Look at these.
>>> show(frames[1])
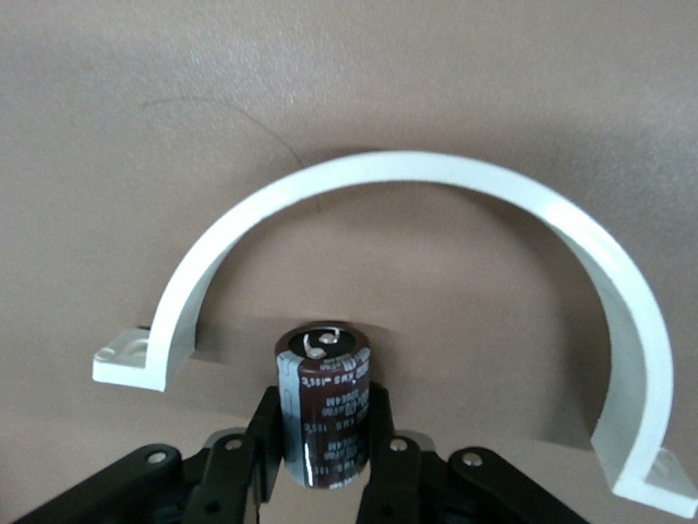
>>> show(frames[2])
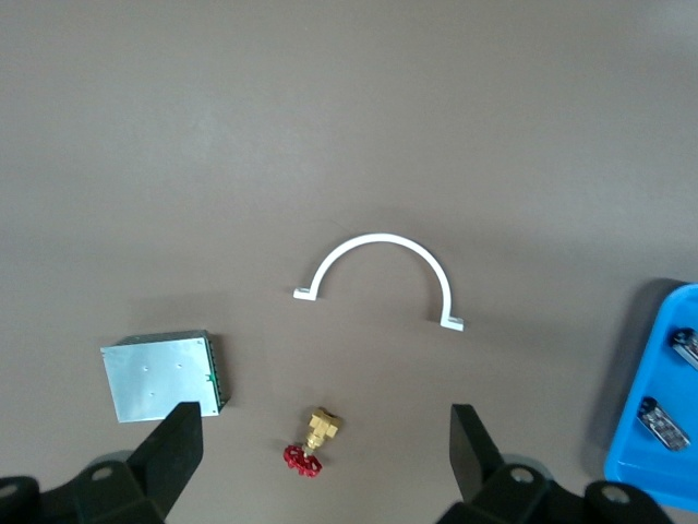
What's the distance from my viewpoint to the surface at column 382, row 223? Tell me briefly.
About 0.493 m from the camera.
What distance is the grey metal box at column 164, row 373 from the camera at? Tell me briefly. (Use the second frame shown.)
Somewhere near 0.502 m.
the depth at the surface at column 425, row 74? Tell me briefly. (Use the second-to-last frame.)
The surface at column 425, row 74 sits about 0.123 m away.
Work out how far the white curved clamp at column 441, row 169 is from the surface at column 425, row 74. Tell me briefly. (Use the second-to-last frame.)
Approximately 0.035 m.
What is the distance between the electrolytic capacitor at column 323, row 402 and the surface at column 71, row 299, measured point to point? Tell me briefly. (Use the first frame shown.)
Around 0.105 m, point to point.
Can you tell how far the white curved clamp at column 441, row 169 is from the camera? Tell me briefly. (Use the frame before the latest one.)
The depth is 0.108 m.
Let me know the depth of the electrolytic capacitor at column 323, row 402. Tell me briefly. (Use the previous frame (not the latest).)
0.128 m, roughly.
